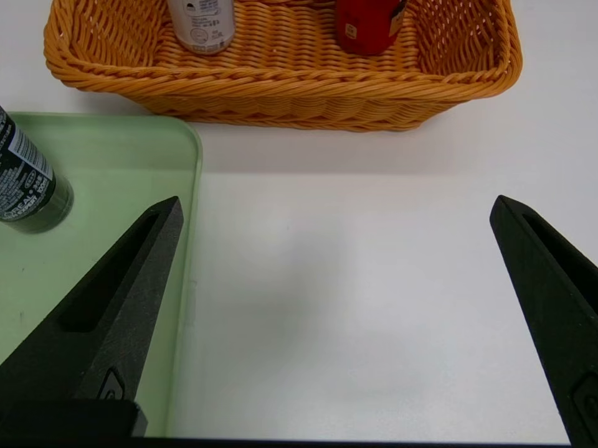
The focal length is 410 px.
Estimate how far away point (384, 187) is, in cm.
31.4
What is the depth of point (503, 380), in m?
0.262
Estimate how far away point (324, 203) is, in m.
0.306
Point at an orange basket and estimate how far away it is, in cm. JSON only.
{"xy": [284, 81], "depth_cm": 23.9}
